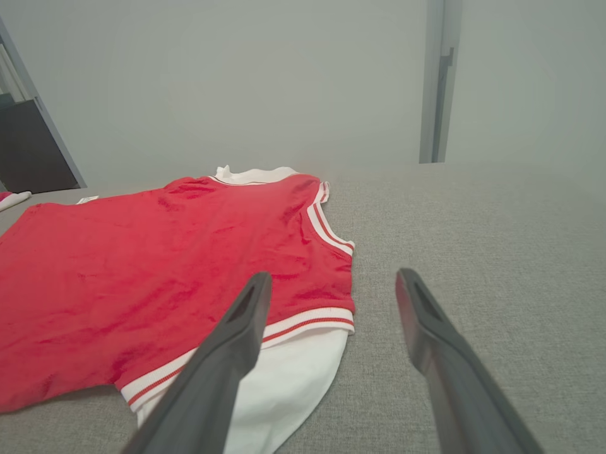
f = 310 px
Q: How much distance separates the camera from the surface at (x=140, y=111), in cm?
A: About 83.7 cm.
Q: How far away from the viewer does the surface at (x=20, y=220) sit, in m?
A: About 0.455 m.
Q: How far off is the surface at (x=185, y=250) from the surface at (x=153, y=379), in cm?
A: About 14.3 cm.
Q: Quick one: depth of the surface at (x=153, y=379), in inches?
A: About 7.6 in.
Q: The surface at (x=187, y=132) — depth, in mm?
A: About 845 mm.
